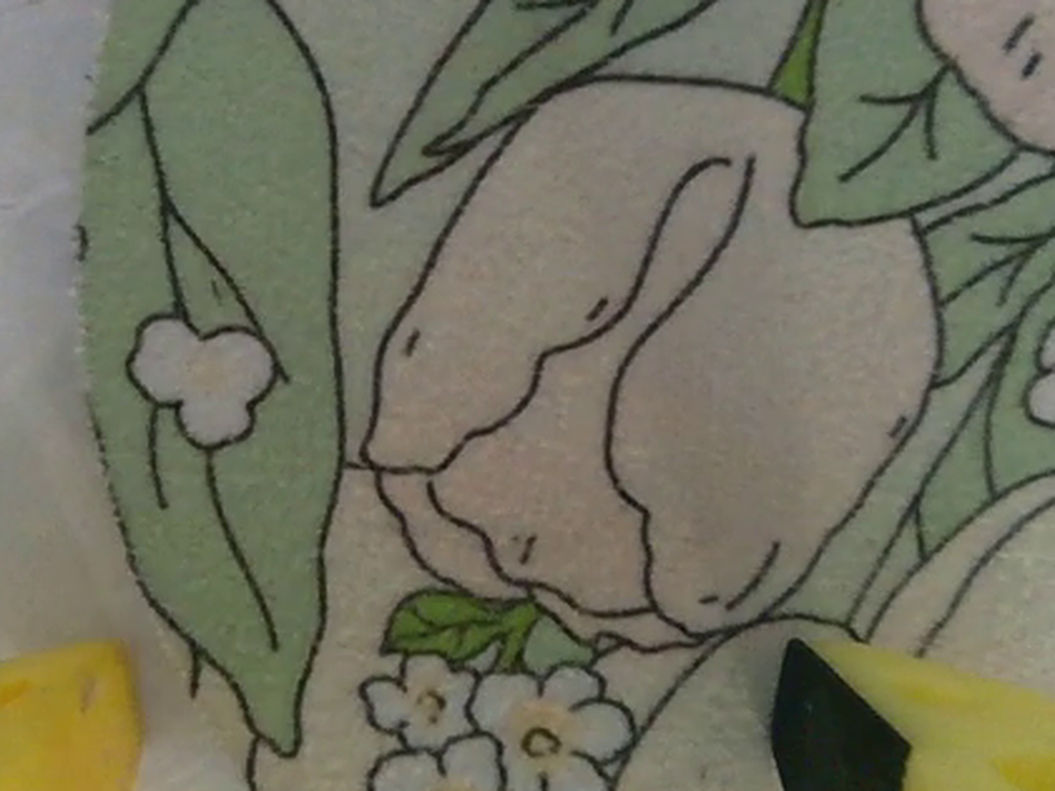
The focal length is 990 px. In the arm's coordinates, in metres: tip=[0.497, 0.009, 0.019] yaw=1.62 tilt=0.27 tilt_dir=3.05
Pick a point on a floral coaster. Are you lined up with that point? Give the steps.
Floral coaster: pixel (661, 340)
Going straight down, the gripper lands at: (461, 692)
Gap right in the image ≈ 0.017 m
Gap up in the image ≈ 0.034 m
Image right, in the arm's axes = (cos(yaw), sin(yaw)) = (cos(1.62), sin(1.62)) = (-0.049, 0.999)
Image up, in the arm's axes = (-sin(yaw), cos(yaw)) = (-0.999, -0.049)
Move = gap right × image right + gap up × image up = 0.017 × (-0.049, 0.999) + 0.034 × (-0.999, -0.049) = (-0.035, 0.015) m
Goal = tip + move = (0.497, 0.009) + (-0.035, 0.015) = (0.462, 0.024) m
Distance to move = √((-0.035)² + 0.015²) = 0.038 m
Lined up (within 0.02 m)? 0.038 ≥ 0.02, so no
